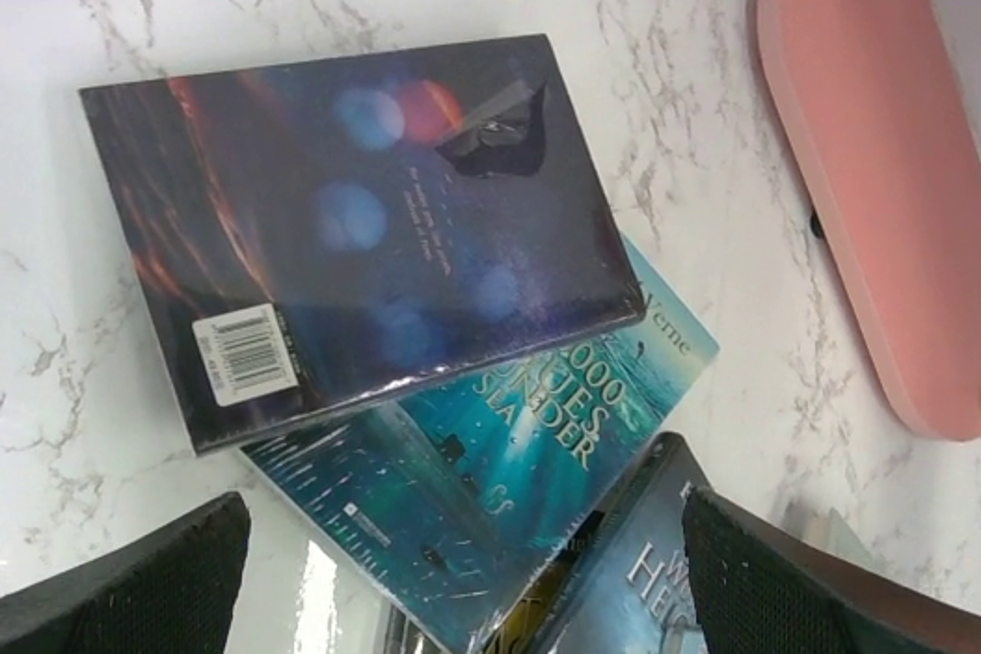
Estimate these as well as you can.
**Question:** Is the dark blue book at (365,230) positioned to the left or right of the gripper in this frame?
**Answer:** left

**Question:** how far ahead along the gripper direction is the teal book at (455,487)
(Unit: inches)
**Answer:** 4.1

**Question:** What forward advance puts the fingertips level with the dark blue book at (365,230)? (Unit: inches)
**Answer:** 7.0

